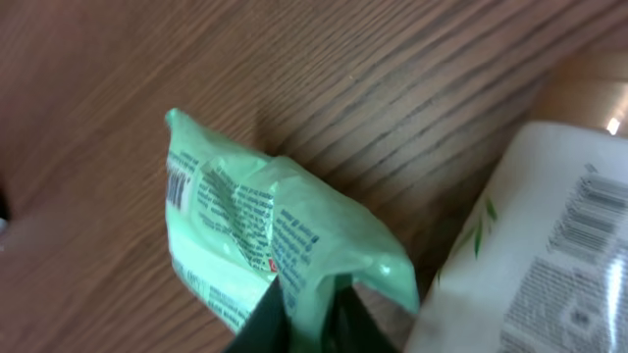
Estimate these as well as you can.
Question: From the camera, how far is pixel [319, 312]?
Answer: about 0.074 m

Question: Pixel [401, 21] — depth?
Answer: about 0.161 m

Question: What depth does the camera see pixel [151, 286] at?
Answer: about 0.231 m

